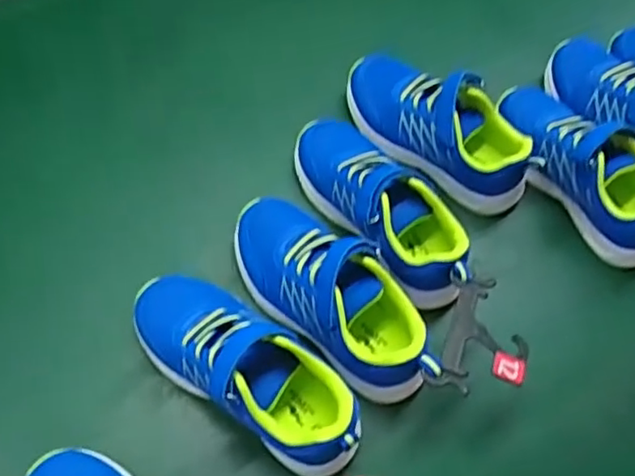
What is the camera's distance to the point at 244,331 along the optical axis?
1.459 feet

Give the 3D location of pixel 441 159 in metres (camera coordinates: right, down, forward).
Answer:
(0.115, -0.072, 0.570)

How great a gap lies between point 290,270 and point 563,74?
0.377 m

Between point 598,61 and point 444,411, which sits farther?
point 598,61

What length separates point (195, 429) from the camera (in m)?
0.491

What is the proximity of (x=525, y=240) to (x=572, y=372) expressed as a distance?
128mm

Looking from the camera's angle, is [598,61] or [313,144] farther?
[598,61]

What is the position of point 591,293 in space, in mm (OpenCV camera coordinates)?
(254, 51, 570)

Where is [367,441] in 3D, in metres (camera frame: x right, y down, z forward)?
(0.040, 0.165, 0.497)

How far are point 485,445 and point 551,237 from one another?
0.686 feet

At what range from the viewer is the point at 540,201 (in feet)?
1.968

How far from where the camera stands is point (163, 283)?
50.3 cm

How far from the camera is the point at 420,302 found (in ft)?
1.701

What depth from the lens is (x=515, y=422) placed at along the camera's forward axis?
537 mm

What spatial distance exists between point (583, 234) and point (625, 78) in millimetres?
165

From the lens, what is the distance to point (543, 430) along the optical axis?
1.765 feet

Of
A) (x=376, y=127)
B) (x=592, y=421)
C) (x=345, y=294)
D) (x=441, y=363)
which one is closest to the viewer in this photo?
(x=441, y=363)

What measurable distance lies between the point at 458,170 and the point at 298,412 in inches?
10.17

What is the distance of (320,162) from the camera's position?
558mm

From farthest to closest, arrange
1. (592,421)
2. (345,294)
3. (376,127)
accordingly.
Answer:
(376,127), (592,421), (345,294)

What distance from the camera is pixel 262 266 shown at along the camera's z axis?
51.0cm

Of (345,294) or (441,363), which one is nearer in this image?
(441,363)

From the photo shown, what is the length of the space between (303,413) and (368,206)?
0.171 meters
